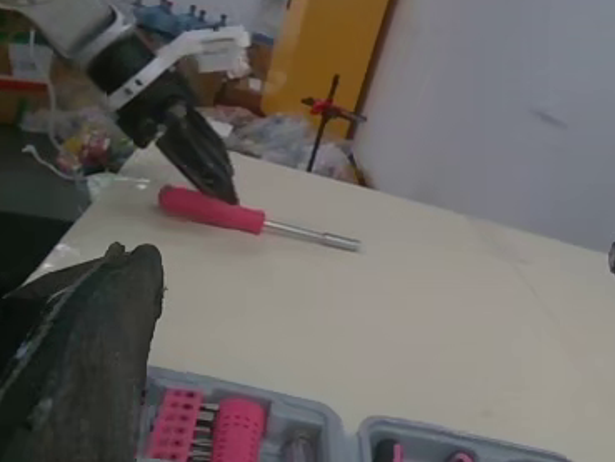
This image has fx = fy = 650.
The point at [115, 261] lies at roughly 8.8 centimeters from the camera.
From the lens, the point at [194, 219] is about 52.7 centimeters away.
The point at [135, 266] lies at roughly 9.3 centimeters from the camera.
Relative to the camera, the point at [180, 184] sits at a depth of 58.3 centimeters.
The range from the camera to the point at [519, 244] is 73.2 centimeters.
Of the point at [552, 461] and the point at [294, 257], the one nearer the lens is the point at [552, 461].
